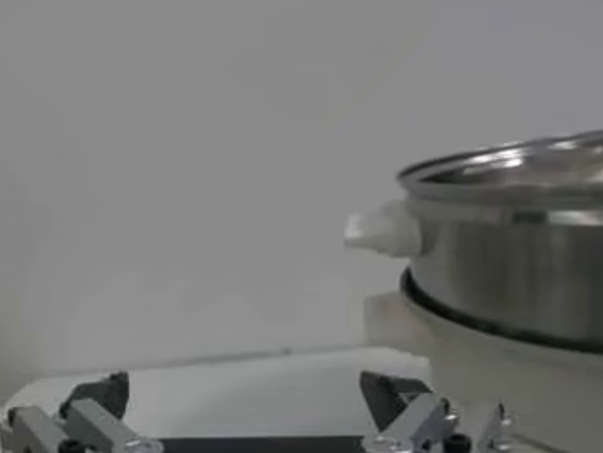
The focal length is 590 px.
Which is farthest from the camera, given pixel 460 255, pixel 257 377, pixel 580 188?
pixel 257 377

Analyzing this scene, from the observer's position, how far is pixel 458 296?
1.027 ft

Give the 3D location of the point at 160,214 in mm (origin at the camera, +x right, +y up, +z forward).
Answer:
(-161, 13, 648)

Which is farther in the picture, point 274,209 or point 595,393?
point 274,209

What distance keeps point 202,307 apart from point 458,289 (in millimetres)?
409

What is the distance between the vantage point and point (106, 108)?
24.68 inches

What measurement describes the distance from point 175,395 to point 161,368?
0.080 metres

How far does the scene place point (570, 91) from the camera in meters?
0.642

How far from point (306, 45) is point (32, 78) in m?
0.303

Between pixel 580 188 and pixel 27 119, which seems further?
pixel 27 119

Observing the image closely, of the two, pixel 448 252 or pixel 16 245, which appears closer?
pixel 448 252

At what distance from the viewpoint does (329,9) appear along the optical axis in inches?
24.39

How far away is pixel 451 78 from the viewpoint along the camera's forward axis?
0.635 m

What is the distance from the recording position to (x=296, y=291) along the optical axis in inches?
26.27

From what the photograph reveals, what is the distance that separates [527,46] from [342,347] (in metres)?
0.367

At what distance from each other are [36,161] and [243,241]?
254 millimetres

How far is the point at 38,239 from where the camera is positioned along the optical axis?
2.126ft

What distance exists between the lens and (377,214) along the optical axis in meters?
0.364

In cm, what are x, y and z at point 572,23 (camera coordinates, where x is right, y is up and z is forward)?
(26.3, 19.9, 63.1)

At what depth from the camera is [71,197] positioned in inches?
25.27

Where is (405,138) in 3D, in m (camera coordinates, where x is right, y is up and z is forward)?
(0.106, 0.091, 0.643)

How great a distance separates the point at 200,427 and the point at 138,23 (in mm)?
420

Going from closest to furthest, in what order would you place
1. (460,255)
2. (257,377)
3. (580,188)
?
(580,188)
(460,255)
(257,377)
